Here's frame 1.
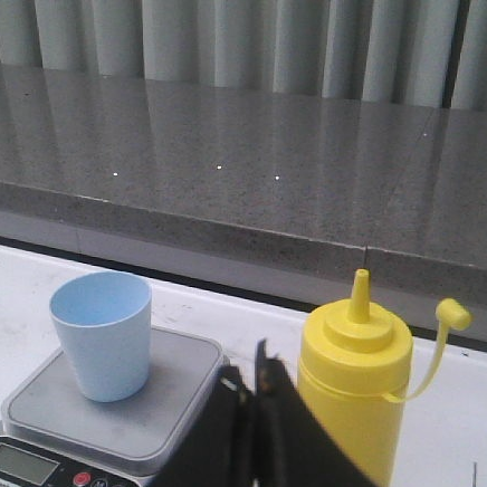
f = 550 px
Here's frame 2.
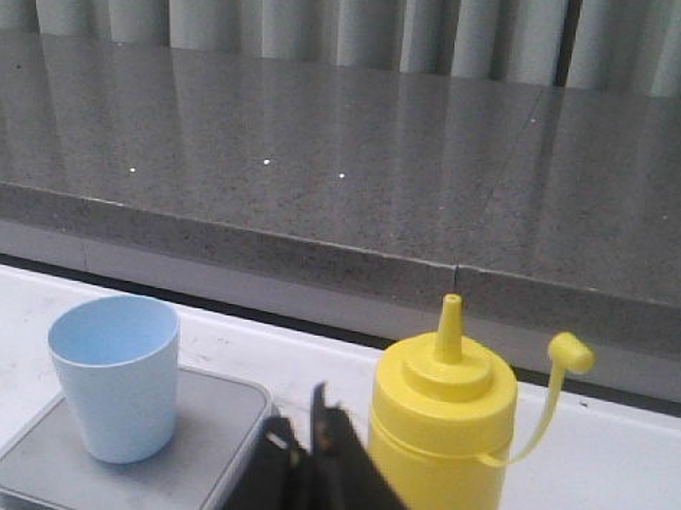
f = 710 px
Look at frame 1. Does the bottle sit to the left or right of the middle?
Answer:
right
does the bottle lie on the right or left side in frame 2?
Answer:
right
